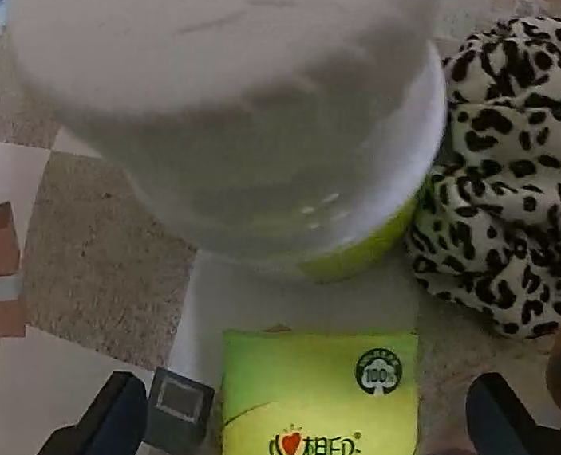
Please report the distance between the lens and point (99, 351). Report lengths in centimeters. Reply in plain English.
The z-distance from the camera to point (99, 351) is 14.3 centimeters.
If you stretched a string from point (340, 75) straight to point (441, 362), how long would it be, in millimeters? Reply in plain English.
distance from point (340, 75) to point (441, 362) is roughly 106 millimeters
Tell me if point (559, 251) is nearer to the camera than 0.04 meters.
no
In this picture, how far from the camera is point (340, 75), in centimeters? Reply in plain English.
The camera sees point (340, 75) at a depth of 3.9 centimeters.
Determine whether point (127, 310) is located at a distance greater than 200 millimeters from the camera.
no
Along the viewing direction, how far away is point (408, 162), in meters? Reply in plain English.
The camera sees point (408, 162) at a depth of 0.071 meters.
